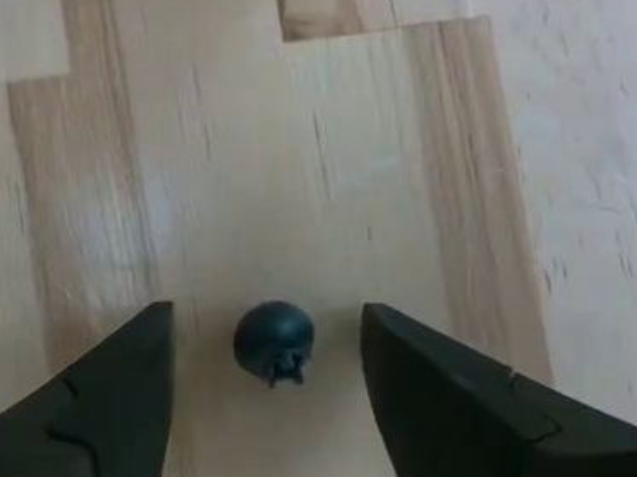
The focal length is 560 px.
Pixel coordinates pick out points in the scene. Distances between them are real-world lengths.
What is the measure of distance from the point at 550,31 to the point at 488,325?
0.063 metres

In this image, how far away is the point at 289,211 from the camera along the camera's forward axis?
0.114 m

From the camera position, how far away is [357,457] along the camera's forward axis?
115 mm

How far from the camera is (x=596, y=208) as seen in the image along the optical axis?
0.125 meters

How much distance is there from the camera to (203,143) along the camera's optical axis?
0.365 ft

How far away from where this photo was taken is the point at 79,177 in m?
0.107

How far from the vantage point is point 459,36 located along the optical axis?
0.122 metres

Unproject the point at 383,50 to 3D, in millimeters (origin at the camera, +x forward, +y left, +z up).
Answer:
(119, -13, 39)

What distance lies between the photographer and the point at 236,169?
112mm

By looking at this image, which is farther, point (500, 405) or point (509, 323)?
point (509, 323)

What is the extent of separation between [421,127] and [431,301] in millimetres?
36

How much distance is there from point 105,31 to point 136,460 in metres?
0.083

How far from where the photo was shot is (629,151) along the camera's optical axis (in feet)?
0.417

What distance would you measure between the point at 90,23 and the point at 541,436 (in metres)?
0.106

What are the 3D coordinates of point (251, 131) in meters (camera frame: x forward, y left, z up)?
(0.113, 0.014, 0.022)

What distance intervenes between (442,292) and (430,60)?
48 mm

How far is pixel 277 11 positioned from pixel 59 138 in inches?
2.04

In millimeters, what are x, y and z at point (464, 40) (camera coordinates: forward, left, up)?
(122, -30, 41)

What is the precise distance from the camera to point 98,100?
108 millimetres
